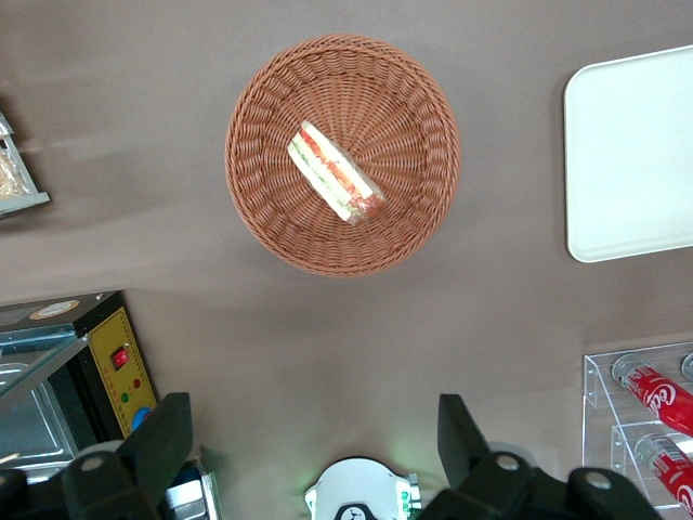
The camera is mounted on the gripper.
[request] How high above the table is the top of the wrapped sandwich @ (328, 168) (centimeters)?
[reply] 13.0 centimeters.
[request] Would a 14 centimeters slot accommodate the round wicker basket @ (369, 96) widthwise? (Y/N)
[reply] N.
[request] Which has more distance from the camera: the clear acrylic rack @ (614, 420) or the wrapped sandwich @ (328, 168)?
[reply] The clear acrylic rack.
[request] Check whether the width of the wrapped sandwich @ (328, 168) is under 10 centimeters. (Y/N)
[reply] Y.
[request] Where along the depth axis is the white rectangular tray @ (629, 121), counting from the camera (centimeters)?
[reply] 55.2 centimeters.
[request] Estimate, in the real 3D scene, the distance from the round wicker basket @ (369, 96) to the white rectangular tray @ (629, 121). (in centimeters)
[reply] 34.6 centimeters.
